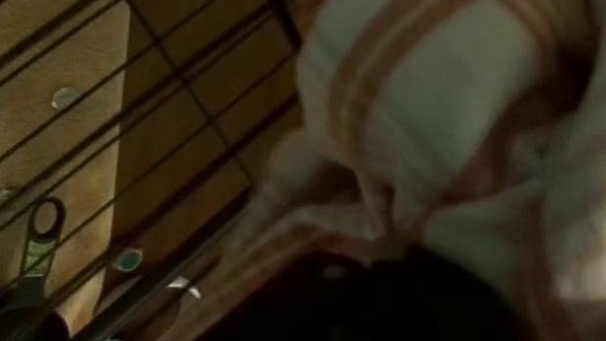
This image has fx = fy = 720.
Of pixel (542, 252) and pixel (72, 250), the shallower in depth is pixel (542, 252).
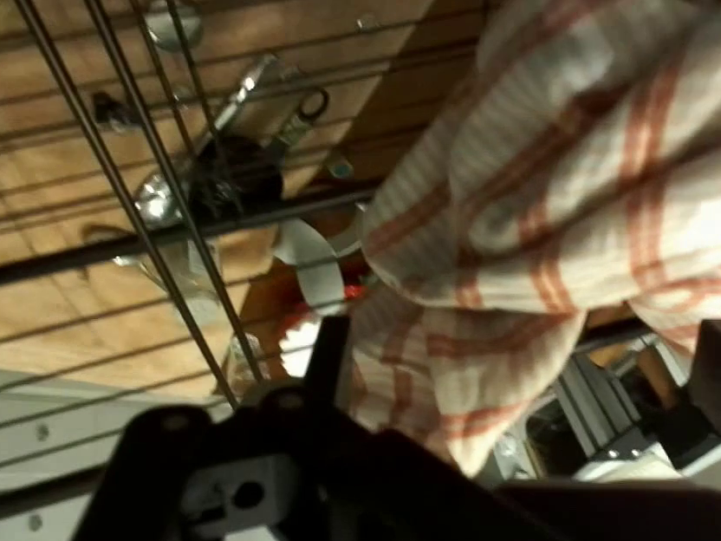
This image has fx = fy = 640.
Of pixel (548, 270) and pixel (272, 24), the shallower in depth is pixel (548, 270).
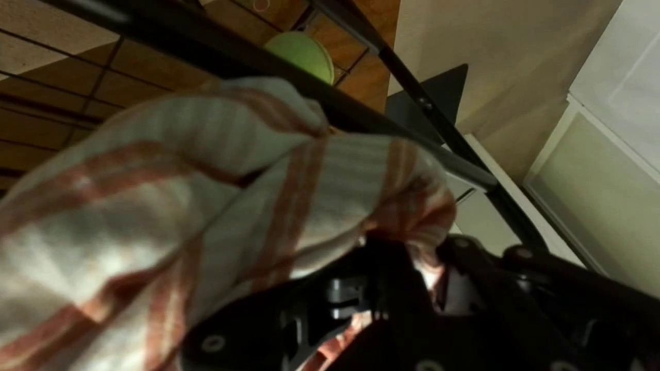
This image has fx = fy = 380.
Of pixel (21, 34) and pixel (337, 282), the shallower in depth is pixel (337, 282).
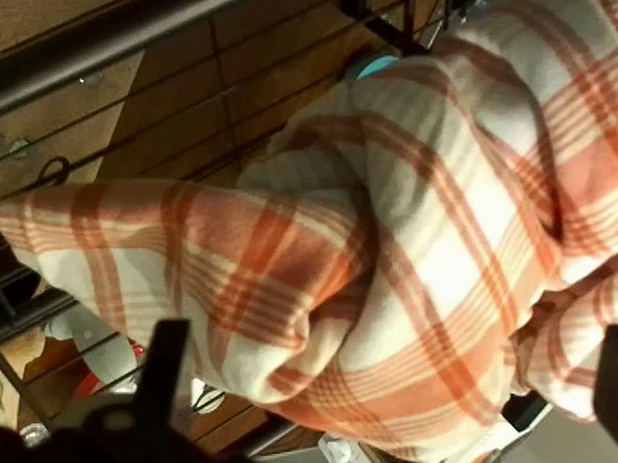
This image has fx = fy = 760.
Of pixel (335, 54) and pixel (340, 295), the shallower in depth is pixel (340, 295).
